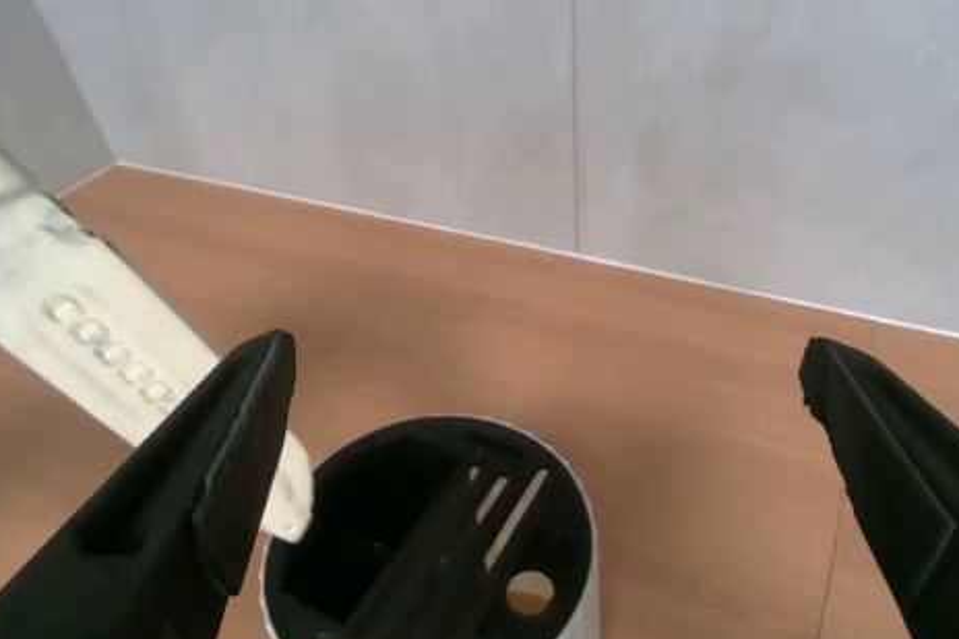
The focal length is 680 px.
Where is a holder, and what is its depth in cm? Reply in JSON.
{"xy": [435, 569], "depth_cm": 28.3}
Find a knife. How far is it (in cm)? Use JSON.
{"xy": [73, 311], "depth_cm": 19.9}
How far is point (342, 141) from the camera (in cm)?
83.9
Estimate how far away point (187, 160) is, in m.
1.014
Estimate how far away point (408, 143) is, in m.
0.792
